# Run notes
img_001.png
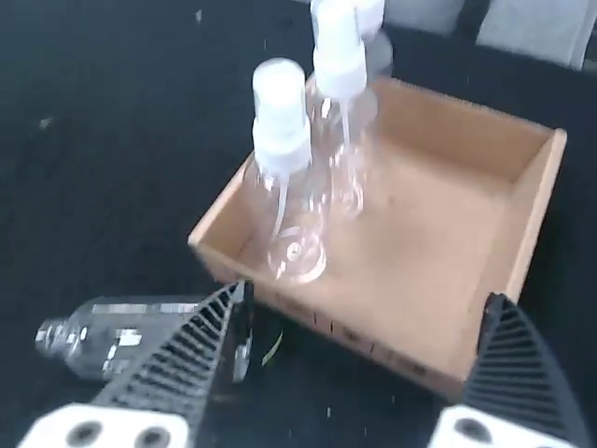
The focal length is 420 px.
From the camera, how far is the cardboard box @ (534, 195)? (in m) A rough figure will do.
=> 0.22 m
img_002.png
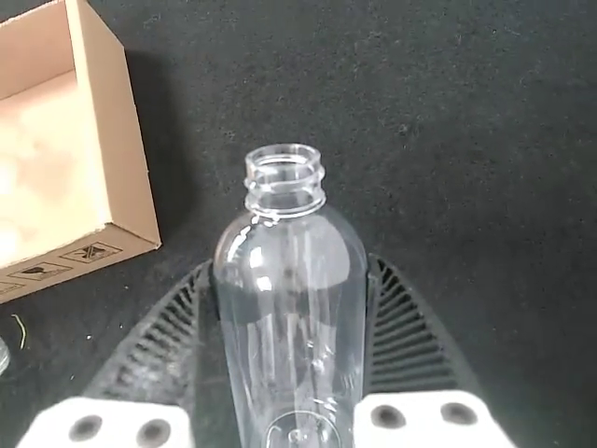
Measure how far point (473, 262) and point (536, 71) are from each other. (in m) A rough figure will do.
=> 0.11 m
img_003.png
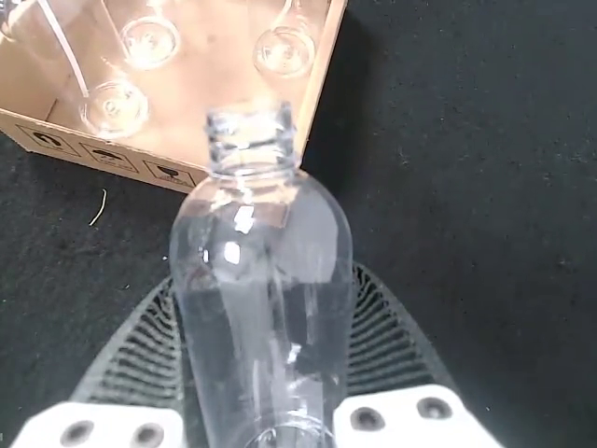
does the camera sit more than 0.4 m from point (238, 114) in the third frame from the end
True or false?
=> false
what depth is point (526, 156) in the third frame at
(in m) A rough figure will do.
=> 0.25 m
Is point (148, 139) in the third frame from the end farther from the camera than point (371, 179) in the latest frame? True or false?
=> true
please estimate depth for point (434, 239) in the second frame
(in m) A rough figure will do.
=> 0.22 m
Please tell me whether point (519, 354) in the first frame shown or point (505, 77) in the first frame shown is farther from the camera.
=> point (505, 77) in the first frame shown
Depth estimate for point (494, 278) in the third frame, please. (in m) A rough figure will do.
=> 0.23 m
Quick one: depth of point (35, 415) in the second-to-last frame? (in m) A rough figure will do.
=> 0.23 m
